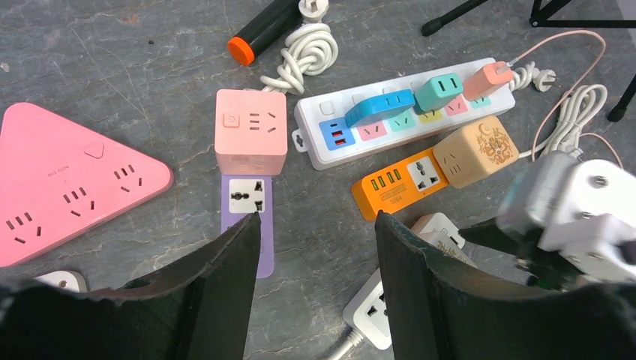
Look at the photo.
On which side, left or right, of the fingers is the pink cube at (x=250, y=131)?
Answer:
left
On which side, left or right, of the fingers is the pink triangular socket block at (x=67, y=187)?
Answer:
left
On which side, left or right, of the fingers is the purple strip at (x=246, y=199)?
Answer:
left
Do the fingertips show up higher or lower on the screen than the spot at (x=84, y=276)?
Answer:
higher
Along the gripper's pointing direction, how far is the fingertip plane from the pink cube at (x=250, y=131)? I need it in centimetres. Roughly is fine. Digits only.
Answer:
12
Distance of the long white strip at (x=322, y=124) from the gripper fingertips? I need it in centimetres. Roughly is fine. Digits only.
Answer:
22
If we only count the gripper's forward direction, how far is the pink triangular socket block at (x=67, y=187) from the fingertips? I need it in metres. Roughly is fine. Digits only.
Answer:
0.09
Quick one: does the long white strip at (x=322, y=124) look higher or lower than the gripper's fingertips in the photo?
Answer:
higher
